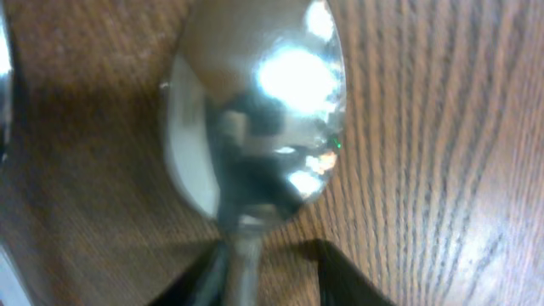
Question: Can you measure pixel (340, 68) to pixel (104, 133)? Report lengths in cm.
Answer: Approx. 6.6 cm

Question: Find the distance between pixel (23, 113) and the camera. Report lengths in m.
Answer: Approx. 0.074 m

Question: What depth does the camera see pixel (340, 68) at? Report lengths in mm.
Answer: Approx. 70 mm

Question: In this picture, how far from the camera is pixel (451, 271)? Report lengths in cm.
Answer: Approx. 10.4 cm

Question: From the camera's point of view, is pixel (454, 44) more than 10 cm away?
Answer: No

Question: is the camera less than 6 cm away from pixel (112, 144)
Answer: No

